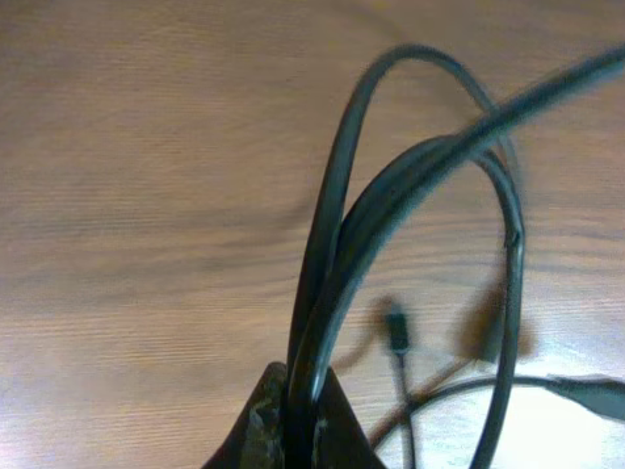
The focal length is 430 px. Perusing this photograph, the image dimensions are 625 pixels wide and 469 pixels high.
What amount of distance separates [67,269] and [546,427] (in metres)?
0.284

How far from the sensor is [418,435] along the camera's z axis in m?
0.241

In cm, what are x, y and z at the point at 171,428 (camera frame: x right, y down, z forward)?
(-7.1, 9.8, 21.2)

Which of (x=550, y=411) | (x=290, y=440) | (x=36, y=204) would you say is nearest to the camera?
(x=290, y=440)

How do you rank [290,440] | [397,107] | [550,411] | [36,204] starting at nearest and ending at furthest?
[290,440] < [36,204] < [397,107] < [550,411]

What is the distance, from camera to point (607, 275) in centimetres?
26.1

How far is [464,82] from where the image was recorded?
0.233 meters

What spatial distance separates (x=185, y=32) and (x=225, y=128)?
0.158ft

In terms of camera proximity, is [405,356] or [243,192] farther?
[405,356]

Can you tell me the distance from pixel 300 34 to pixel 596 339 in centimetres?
25.0

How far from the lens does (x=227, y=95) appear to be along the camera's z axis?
0.680ft

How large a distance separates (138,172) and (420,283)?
0.156 m

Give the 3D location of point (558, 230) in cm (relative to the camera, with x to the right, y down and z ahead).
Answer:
(14.5, -0.2, 25.1)

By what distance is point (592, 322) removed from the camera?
0.856ft

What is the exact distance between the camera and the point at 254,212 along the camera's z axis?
0.701 ft

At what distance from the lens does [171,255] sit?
0.678 ft

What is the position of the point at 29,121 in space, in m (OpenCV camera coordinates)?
(-0.128, -0.051, 0.190)

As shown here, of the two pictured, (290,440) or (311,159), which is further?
(311,159)

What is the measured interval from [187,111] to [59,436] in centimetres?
16.8

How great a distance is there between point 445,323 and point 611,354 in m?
0.117

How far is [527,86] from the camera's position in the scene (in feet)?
0.791

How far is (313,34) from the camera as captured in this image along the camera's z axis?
0.703 ft
